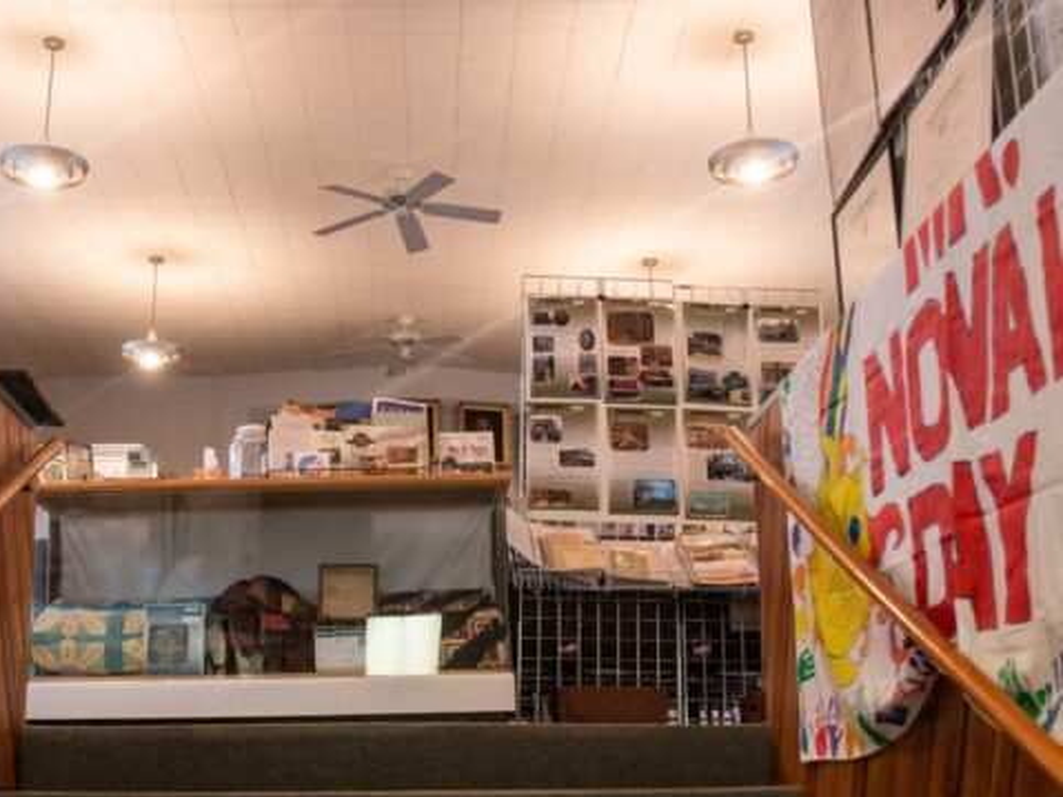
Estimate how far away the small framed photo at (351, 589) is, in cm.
478.9
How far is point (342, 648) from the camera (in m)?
4.70
